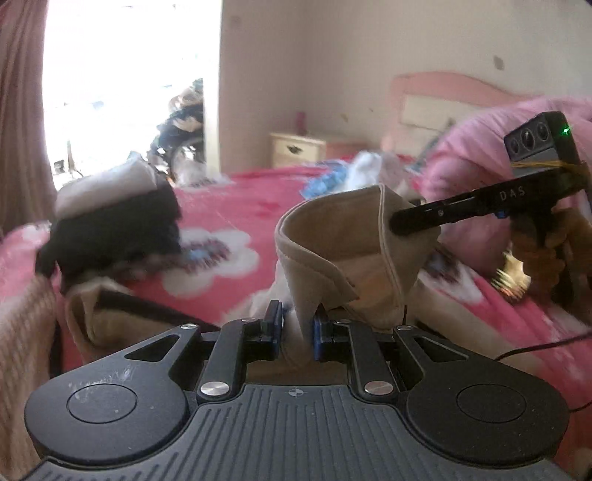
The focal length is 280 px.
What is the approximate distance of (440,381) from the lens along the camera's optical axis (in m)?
0.060

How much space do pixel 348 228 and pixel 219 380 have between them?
12.5 cm

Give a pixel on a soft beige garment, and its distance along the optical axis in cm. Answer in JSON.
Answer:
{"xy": [348, 251], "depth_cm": 16.8}

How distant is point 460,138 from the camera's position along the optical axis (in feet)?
1.475

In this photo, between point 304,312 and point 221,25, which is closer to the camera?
point 304,312

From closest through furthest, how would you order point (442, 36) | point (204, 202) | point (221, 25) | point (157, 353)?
point (157, 353)
point (204, 202)
point (442, 36)
point (221, 25)

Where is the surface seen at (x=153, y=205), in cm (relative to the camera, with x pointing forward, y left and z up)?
(42.7, 24.5, 6.9)

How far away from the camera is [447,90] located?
3.686 feet

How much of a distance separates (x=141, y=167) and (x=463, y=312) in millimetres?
613

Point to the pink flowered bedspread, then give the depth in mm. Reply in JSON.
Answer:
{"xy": [236, 207], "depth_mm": 742}

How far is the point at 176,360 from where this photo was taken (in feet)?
0.217

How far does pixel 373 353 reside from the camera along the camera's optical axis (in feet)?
0.248

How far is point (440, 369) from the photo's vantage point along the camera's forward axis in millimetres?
63

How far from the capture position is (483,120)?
41.1 cm

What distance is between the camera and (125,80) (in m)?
2.207

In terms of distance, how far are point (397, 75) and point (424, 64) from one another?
0.187 metres

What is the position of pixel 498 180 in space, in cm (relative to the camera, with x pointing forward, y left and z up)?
(41.6, -38.4, 12.4)

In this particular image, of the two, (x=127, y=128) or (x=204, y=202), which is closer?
(x=204, y=202)

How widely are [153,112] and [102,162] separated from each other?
2.620ft

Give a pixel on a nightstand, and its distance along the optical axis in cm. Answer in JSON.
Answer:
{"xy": [300, 148], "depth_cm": 164.1}
